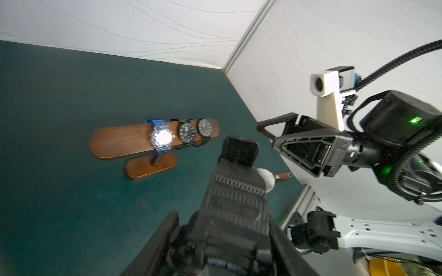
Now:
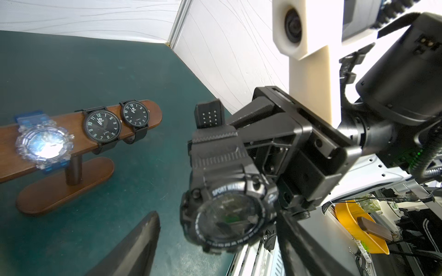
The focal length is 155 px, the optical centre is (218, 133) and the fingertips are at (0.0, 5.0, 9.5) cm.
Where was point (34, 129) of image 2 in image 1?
[160, 128]
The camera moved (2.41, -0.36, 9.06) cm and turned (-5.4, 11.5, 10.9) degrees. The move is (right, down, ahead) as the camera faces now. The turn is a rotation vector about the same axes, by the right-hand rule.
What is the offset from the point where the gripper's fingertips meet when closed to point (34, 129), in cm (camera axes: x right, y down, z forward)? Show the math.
Match in image 1: (160, 128)
Lens distortion: small
Without the rotation = (160, 128) rotated by (5.4, -11.5, -10.9) degrees = (120, 128)
Shift in x = 120 − 34 = 86 px
Pixels from centre = 120 − 218 = -98 px
Depth = (focal length × move right − pixels from centre × move ahead) ÷ shift = (155 × 2.41 − (-98) × 9.06) ÷ 86 = (373.55 − (-887.88)) ÷ 86 = 1261.43 ÷ 86 = 14.7 cm
Right of the camera = (x − centre x) × depth ÷ focal length = (34 − 218) × 14.7 ÷ 155 = -17.5 cm
Down from the camera = (y − centre y) × depth ÷ focal length = (129 − 133) × 14.7 ÷ 155 = -0.4 cm
Offset = (right, down, depth) − fingertips = (-17.5, -0.4, 14.7) − (0.0, 5.0, 9.5) = (-17.5, -5.4, 5.2) cm
Between the fingers? no
